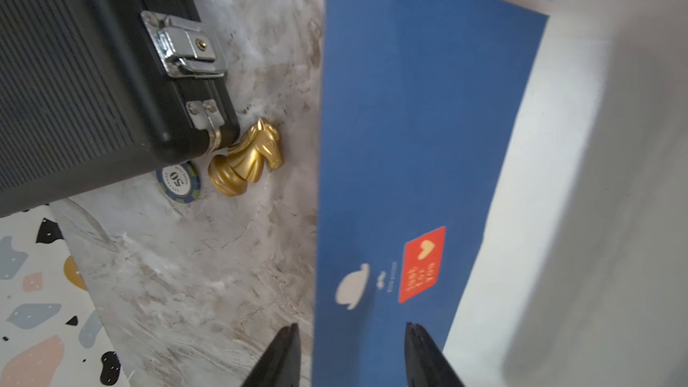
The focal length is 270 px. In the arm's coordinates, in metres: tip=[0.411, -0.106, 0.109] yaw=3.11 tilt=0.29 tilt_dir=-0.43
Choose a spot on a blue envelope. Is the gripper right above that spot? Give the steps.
Blue envelope: pixel (431, 48)
Spot straight below the gripper: (392, 215)
Offset right in the picture ≈ 0.018 m
Offset up in the picture ≈ 0.090 m
Picture right, in the arm's axes = (cos(yaw), sin(yaw)) = (cos(3.11), sin(3.11)) = (-1.000, 0.032)
Picture up, in the arm's axes = (-sin(yaw), cos(yaw)) = (-0.032, -1.000)
Move = offset right * picture right + offset up * picture up = 0.018 * (-1.000, 0.032) + 0.090 * (-0.032, -1.000) = (-0.021, -0.089) m
Target = tip + move = (0.411, -0.106) + (-0.021, -0.089) = (0.390, -0.195) m
Distance to move = sqrt((-0.021)^2 + (-0.089)^2) = 0.091 m
Lined up (within 0.02 m)? 0.091 >= 0.02, so no
